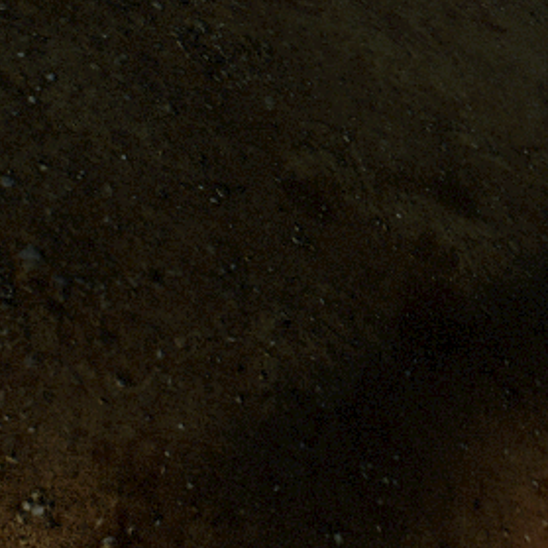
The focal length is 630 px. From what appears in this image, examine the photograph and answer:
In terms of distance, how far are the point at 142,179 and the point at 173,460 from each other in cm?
201

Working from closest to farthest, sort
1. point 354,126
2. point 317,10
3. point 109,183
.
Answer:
point 109,183, point 354,126, point 317,10

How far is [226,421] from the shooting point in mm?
3996

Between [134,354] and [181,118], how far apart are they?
2.18m

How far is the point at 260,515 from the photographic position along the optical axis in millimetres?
3780

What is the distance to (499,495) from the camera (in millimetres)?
4615

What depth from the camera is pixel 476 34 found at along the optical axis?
356 inches

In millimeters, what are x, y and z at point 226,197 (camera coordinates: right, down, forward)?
(-369, -629, 4960)

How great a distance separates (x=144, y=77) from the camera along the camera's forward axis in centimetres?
522

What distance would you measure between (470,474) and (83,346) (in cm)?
281

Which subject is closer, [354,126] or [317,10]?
[354,126]

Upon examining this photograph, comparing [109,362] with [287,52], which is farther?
[287,52]

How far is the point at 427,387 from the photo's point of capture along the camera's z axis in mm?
4853

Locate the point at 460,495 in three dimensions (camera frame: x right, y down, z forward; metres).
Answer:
(1.28, 1.48, 4.49)

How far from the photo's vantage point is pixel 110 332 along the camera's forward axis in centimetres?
392

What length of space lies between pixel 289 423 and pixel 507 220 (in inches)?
145

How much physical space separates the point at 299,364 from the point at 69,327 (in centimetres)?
155

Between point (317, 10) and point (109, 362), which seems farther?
point (317, 10)

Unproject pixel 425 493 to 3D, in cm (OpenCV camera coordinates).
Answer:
(101, 143, 438)

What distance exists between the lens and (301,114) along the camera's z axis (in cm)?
598

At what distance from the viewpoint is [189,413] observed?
12.8 ft

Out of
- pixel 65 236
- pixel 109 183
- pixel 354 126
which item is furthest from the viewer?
pixel 354 126

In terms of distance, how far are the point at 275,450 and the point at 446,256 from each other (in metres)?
2.66
